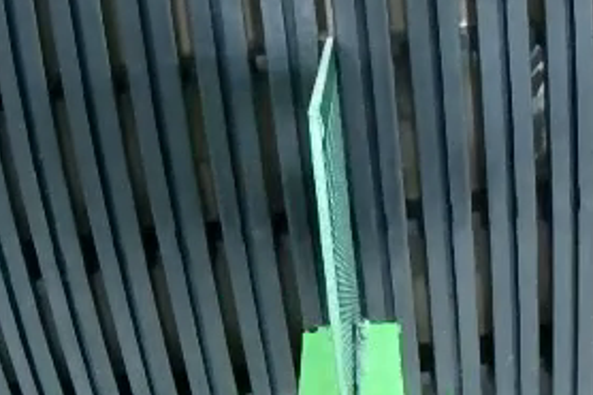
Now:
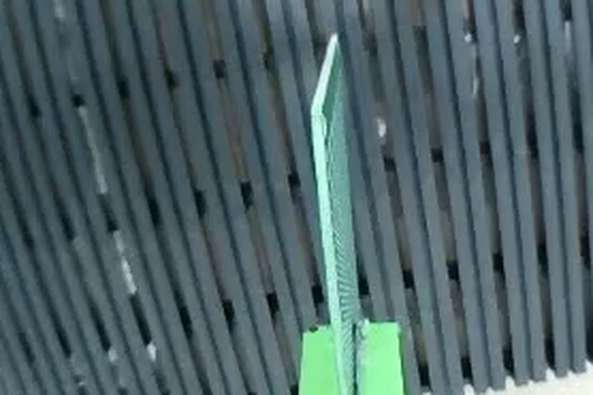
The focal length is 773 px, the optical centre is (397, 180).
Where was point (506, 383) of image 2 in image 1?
out of view
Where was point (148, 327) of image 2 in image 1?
out of view
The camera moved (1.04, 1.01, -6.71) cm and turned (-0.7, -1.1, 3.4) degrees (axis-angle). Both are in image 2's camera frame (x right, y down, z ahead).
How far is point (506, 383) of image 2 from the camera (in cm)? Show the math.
In image 1: out of view, so can't triangulate
Depth by eye ≈ 28.8 cm
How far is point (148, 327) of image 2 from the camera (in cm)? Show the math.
In image 1: out of view, so can't triangulate
Depth by eye ≈ 26.5 cm
